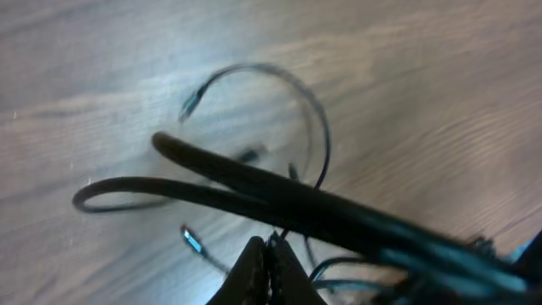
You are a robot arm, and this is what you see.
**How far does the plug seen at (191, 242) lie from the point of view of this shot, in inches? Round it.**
12 in

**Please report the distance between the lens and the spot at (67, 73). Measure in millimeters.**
267 mm

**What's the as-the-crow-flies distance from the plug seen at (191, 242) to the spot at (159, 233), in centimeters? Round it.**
4 cm

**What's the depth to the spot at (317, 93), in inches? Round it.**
14 in

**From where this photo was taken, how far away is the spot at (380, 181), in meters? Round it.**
0.38 m

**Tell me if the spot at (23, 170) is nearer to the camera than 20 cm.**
No

